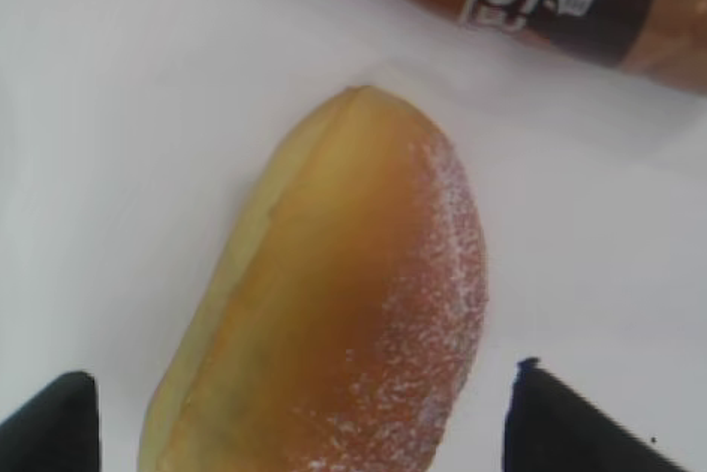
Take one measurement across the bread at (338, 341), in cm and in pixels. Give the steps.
Real size ≈ 5.7 cm
Opposite edges: (209, 281), (457, 396)
Apparent size = √((457 - 209)² + (396 - 281)²) = 273 px
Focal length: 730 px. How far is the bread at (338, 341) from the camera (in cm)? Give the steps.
Depth = focal length · real size / apparent size = 730 · 5.7 / 273 = 15.2 cm
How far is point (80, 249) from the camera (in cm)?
20.9
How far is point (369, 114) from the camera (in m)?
0.15
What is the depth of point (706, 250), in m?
0.18
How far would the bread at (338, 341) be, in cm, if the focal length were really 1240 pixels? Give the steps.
Depth = focal length · real size / apparent size = 1240 · 5.7 / 273 = 25.9 cm
